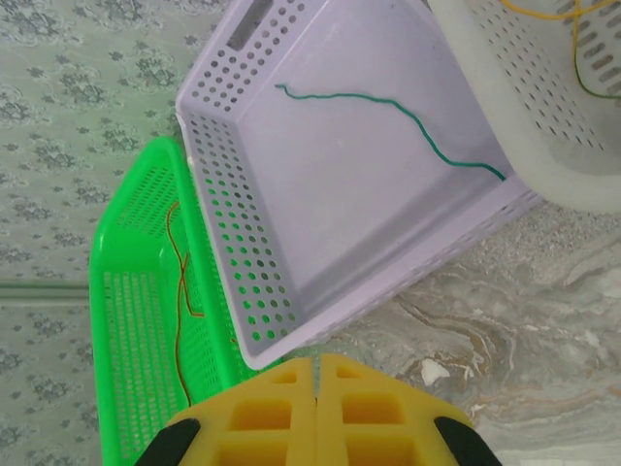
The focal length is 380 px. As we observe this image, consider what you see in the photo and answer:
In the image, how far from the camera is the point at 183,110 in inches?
17.46

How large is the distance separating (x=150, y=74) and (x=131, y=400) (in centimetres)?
40.6

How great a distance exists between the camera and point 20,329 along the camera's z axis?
64.8cm

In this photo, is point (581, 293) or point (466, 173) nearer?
point (581, 293)

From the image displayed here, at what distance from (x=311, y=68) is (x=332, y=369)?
1.267ft

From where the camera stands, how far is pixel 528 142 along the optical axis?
0.519ft

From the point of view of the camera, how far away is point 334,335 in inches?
13.65

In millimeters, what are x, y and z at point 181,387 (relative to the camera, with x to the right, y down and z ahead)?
(-172, 205, 500)

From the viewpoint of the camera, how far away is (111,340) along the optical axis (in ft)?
1.616

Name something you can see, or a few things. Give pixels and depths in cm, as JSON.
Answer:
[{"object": "lavender basket", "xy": [243, 243], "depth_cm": 37.6}]

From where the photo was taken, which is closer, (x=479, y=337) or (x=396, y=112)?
(x=479, y=337)

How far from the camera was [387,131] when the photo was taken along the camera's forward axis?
33.2cm

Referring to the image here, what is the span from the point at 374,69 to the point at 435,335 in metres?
0.241

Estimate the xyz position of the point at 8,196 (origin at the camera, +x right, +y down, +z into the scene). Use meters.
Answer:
(-0.428, -0.052, 0.528)

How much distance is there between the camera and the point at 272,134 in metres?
0.443

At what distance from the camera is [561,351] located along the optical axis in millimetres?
227

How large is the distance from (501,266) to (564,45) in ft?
0.495

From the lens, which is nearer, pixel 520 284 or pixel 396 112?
pixel 520 284
